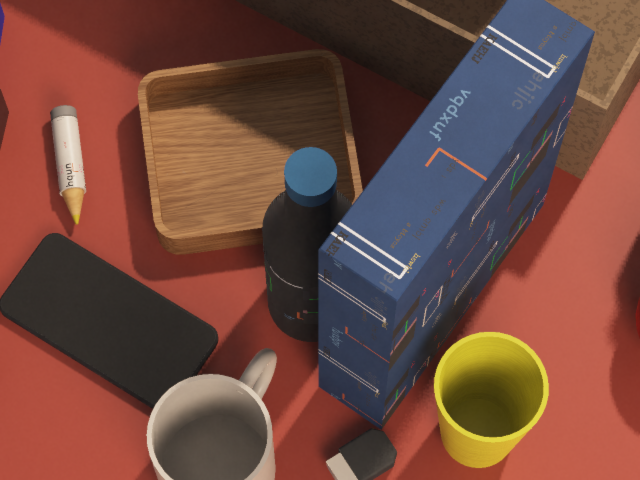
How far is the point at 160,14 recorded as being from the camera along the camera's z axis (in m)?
1.402

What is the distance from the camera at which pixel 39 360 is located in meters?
1.313

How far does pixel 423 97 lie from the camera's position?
1379 millimetres

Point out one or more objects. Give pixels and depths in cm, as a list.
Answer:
- tray (238,142): 136.4 cm
- bottle (300,240): 116.4 cm

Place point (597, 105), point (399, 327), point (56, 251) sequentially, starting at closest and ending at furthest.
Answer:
point (399, 327), point (597, 105), point (56, 251)

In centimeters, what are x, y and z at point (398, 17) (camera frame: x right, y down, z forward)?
(5.2, -14.6, 128.8)

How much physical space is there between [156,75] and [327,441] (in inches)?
10.99

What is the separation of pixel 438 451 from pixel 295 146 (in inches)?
9.32

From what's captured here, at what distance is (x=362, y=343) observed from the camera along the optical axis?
1.151m

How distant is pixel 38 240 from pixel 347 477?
0.270 m

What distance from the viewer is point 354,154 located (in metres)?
1.331

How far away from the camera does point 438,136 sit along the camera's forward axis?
42.29 inches

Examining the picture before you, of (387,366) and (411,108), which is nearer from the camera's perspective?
(387,366)

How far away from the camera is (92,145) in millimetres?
1367

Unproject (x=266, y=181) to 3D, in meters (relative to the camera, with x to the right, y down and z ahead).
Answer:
(-0.037, -0.040, 1.354)

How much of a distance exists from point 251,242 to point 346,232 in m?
0.288

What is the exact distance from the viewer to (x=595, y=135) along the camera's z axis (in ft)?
4.219

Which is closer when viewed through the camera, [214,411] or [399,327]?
[399,327]
